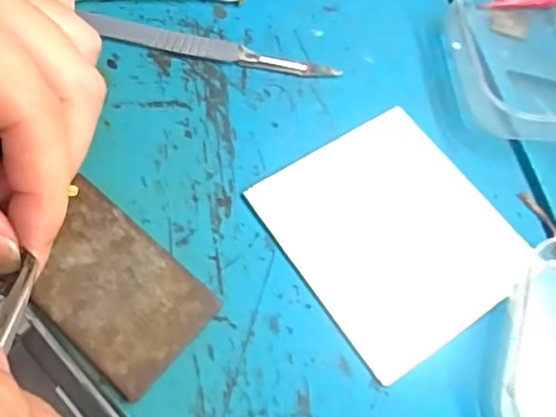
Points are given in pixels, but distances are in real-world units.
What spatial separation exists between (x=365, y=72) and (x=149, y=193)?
9.3 cm

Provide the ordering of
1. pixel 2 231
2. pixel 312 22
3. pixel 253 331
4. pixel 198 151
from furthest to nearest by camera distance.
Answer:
1. pixel 312 22
2. pixel 198 151
3. pixel 253 331
4. pixel 2 231

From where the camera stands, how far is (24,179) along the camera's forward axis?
0.151 metres

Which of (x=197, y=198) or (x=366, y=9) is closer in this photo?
(x=197, y=198)

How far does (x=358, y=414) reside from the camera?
17.5cm

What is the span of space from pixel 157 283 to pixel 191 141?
0.051m

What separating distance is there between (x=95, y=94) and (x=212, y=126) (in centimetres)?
4.7

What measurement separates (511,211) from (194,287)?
0.349 ft

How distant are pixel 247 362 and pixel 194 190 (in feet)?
0.176

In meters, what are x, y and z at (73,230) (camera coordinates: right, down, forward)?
(-0.061, 0.007, 0.174)

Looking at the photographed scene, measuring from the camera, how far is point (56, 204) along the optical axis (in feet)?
0.508

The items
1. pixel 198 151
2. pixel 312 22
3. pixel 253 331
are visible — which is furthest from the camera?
pixel 312 22

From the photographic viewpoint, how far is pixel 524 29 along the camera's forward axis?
0.805 ft

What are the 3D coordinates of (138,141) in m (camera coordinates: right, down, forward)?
(-0.046, -0.022, 0.196)

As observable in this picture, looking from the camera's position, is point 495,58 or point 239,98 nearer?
point 239,98

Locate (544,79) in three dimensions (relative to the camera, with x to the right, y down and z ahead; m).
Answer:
(0.093, -0.047, 0.235)

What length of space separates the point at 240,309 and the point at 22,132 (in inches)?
3.12

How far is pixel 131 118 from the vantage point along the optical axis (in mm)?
199

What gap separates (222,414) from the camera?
0.167m

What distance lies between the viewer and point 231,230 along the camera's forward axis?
18.9cm

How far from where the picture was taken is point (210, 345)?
17.3 centimetres

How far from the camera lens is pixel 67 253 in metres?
0.171

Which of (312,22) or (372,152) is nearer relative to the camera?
(372,152)
